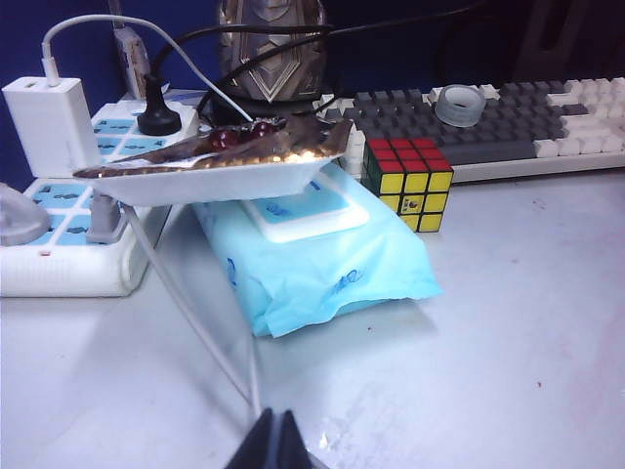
**Compute the depth of pixel (4, 260) in camera coordinates.
A: 81.5cm
B: 27.2cm
C: 141.0cm
D: 47.1cm**
B

**does the camera sit more than 10cm from the wipes packet seen at (327, 258)
A: Yes
B: No**
A

**Find the difference in distance from the camera, pixel (66, 154) versus pixel (19, 387).
A: 6.9cm
B: 10.3cm
C: 4.7cm
D: 3.1cm**
B

**How far does the camera sit from pixel (4, 272)?
A: 27.2cm
B: 103.2cm
C: 201.0cm
D: 53.0cm**
A

**For this image, determine the depth of pixel (436, 212).
A: 53.4cm
B: 34.4cm**
B

**Out of pixel (503, 111) and pixel (483, 55), which is closer in?
A: pixel (483, 55)
B: pixel (503, 111)**
B

